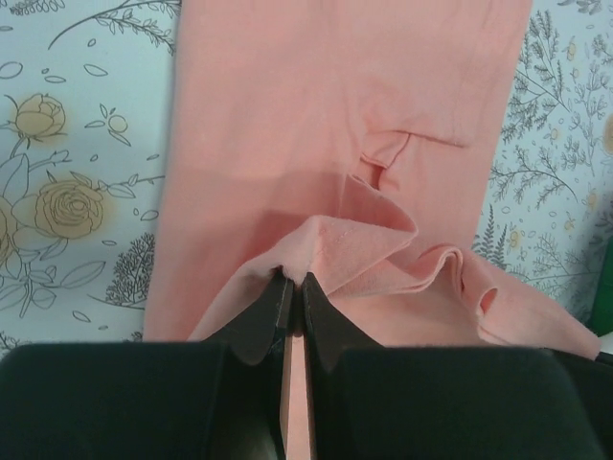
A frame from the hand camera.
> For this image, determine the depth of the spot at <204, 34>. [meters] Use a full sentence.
The spot at <204, 34> sits 0.175 meters from the camera.
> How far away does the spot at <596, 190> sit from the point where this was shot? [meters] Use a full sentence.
From the lens, the spot at <596, 190> is about 0.358 meters away.
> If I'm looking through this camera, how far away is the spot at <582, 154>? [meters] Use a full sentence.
The spot at <582, 154> is at a depth of 0.338 meters.
